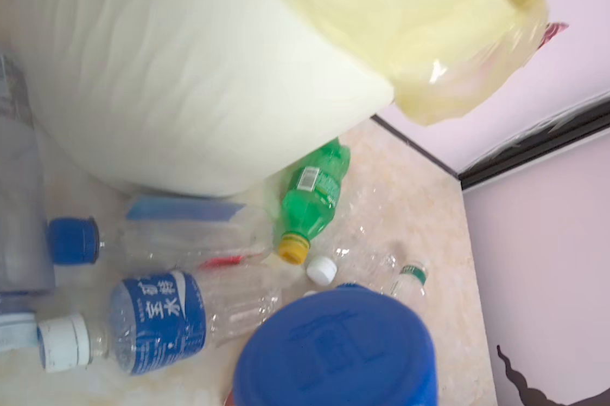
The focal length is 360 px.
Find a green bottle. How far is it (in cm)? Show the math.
Pixel: (311, 198)
Edges: (286, 192), (335, 208)
Size in the image = sqrt((335 - 286)^2 + (208 - 192)^2) = 52 px
Physical size ≈ 5.6 cm
Depth = focal length * physical size / size in the image = 360 * 5.6 / 52 = 38.8 cm
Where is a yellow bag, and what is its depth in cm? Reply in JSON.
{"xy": [434, 8], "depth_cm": 14.5}
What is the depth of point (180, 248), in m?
0.28
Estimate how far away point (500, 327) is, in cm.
78.8
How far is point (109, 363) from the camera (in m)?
0.27
